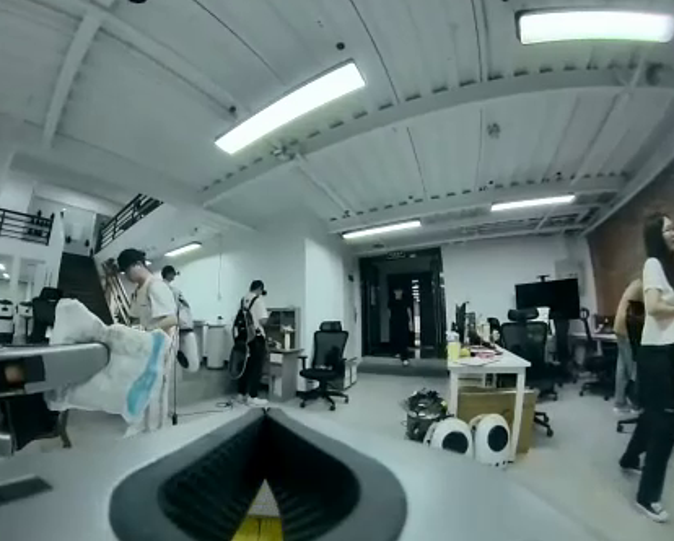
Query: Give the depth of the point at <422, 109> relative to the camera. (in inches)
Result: Around 72.6 in.
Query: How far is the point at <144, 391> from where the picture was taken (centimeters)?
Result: Roughly 14.7 cm from the viewpoint.
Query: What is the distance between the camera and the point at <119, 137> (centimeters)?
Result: 165.7 cm from the camera.
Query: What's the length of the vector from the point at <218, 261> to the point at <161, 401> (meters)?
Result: Approximately 3.149 m.
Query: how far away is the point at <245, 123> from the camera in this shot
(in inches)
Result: Its depth is about 58.7 in.
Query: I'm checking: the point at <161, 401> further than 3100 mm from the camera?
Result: Nope
